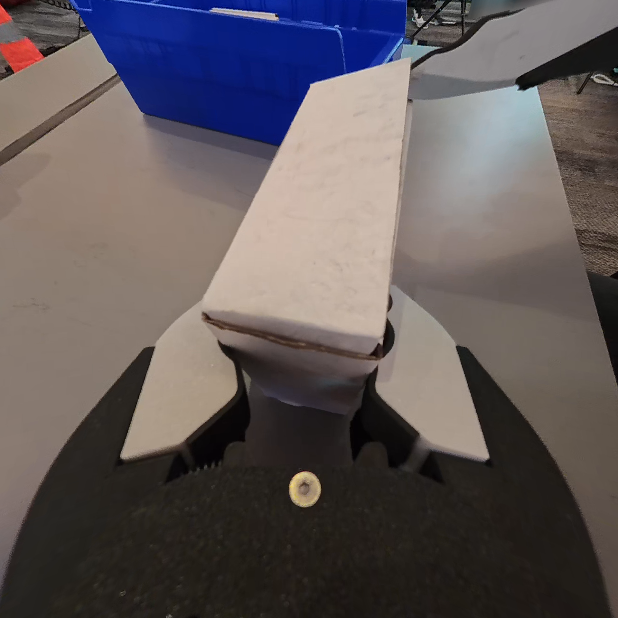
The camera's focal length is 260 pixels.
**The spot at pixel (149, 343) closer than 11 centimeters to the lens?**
No.

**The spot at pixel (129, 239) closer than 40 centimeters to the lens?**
Yes.

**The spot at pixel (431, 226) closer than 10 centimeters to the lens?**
No.

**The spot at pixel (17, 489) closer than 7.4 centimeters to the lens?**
No.

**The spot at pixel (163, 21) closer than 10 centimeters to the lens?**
No.

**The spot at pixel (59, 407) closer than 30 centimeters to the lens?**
Yes.

